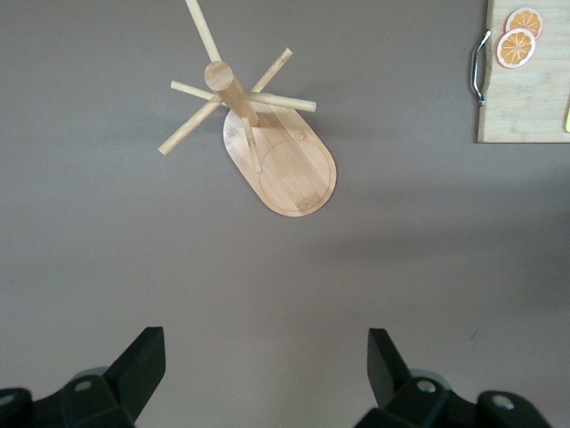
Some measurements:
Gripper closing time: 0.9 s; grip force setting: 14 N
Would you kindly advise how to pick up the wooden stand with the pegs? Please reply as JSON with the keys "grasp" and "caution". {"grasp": "Hold it by the thick central post or the edge of its base", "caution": "Avoid pulling on or bumping the thin pegs"}
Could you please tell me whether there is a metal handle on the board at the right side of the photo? Yes, there is.
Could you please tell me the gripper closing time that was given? The gripper closing time given is 0.9 s.
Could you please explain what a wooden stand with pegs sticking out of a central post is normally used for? It is normally used for hanging things such as mugs on its pegs.
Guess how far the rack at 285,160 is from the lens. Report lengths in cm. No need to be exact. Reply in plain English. Relative to the camera, the rack at 285,160 sits at a depth of 57 cm.
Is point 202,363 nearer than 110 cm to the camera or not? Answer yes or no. yes
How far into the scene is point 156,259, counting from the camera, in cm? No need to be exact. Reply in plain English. Relative to the camera, point 156,259 sits at a depth of 61 cm.
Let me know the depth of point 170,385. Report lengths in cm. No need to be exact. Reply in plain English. As far as I can tell, point 170,385 is 64 cm from the camera.
